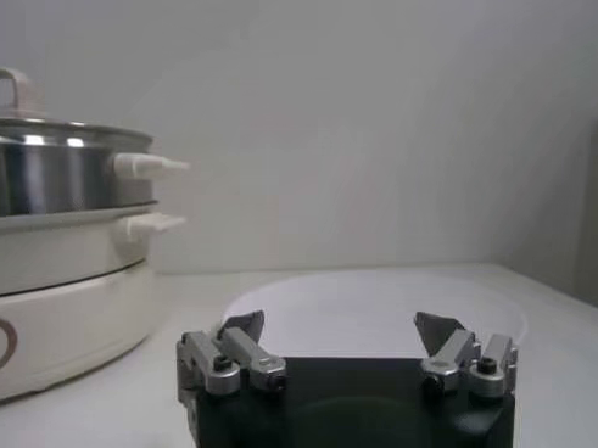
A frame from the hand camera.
which is nearer, the spot at <322, 289> or the steamer at <39, 245>
steamer at <39, 245>

which is nearer, the spot at <336, 88> or the spot at <23, 284>
spot at <23, 284>

which is nearer, the spot at <290, 230> or the spot at <365, 307>
spot at <365, 307>

